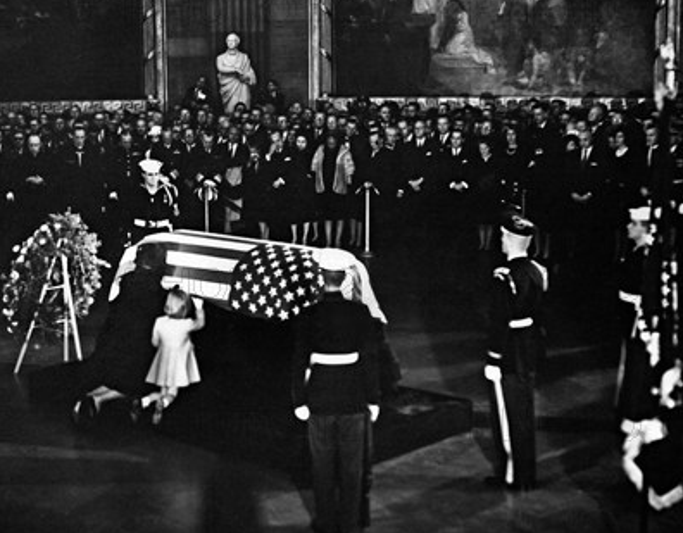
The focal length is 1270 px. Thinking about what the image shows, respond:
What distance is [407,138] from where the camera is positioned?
17.0 meters

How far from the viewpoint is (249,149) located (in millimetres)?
16624

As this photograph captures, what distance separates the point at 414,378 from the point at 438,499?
2640 mm

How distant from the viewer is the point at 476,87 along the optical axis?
786 inches

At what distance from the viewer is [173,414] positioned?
9.49 metres

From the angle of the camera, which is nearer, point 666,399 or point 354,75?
point 666,399

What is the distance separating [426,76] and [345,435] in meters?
13.2

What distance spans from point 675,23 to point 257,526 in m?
13.3

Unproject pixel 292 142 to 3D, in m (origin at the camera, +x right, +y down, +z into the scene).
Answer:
(-0.64, -1.62, 16.63)

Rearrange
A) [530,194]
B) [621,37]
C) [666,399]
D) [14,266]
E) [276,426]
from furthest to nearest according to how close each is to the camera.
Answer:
[621,37], [530,194], [14,266], [276,426], [666,399]

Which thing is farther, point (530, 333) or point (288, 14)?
point (288, 14)

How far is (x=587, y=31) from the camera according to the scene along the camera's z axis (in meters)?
19.5

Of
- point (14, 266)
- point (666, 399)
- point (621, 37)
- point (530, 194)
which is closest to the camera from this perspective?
point (666, 399)

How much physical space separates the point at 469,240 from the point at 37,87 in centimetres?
797

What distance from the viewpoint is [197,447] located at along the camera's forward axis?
9.23m

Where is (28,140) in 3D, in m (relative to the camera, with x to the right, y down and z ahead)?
(-4.15, -1.67, 16.75)

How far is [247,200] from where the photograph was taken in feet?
53.3

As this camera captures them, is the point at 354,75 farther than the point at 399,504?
Yes

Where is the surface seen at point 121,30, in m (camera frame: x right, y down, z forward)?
(-3.55, -3.82, 20.45)

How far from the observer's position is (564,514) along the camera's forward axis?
7968 millimetres

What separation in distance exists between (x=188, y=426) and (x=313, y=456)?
1960mm

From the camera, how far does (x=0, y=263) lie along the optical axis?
1602 cm

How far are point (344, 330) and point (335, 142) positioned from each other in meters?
9.10
